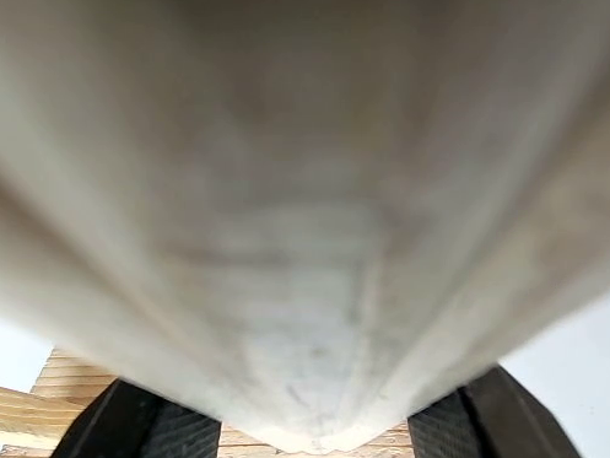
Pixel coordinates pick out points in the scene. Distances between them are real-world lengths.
[request] How far off is the spot at pixel (4, 36) from the spot at pixel (113, 187)?
[reply] 0.017 meters.
[request] What's the depth of the spot at pixel (11, 64) in this frame?
a: 0.083 meters b: 0.040 meters
[reply] b
[request] what is distance of the spot at pixel (308, 179) to the camera
a: 0.044 meters b: 0.087 meters c: 0.172 meters
[reply] a
